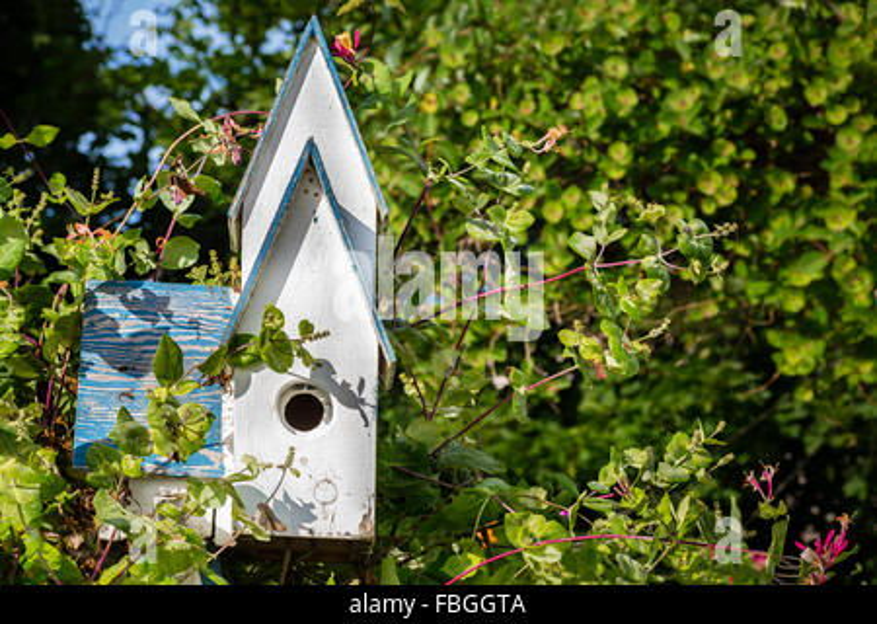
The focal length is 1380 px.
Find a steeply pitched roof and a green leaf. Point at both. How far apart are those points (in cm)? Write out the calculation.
Steeply pitched roof: pixel (273, 127), depth: about 124.3 cm
Green leaf: pixel (776, 545), depth: about 109.8 cm
Gap in the image plane: about 54.5 cm
Depth gap = 124.3 - 109.8 = 14.5 cm
Total distance = sqrt(gap in the image plane^2 + depth gap^2) = sqrt(54.5^2 + 14.5^2) = 56.4 cm
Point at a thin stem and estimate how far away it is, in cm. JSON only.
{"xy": [593, 539], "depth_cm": 111.3}
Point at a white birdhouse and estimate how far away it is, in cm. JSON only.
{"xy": [303, 279], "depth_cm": 119.8}
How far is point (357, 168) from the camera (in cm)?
125.9
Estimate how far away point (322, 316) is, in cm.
119.6
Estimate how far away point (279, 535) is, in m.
1.156
